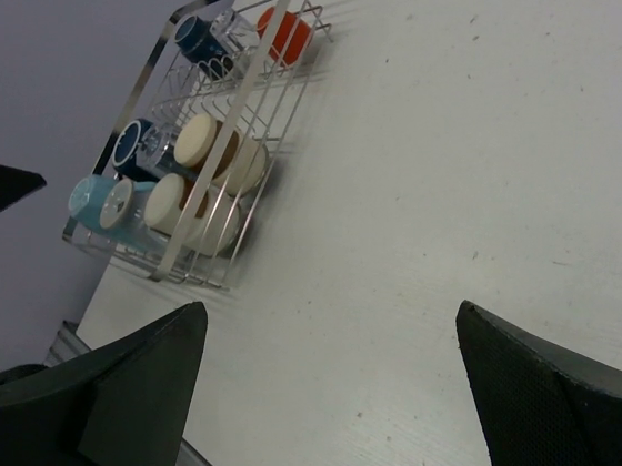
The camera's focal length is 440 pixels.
Depth reading at pixel (228, 306), in centimetres? Round it.
=> Approx. 51 cm.
what is distance of pixel (472, 232) to the camera
In centimetres, please. Round it.
=> Approx. 35 cm.
Camera distance of pixel (124, 92), in centimetres? Round it.
=> Approx. 79 cm.
Please give distance of pixel (472, 232) from pixel (228, 306). In centimetres, please. Round it.
=> Approx. 29 cm.
From where this photo was taken, how far away is pixel (271, 333), in centimetres? Round it.
=> Approx. 45 cm.
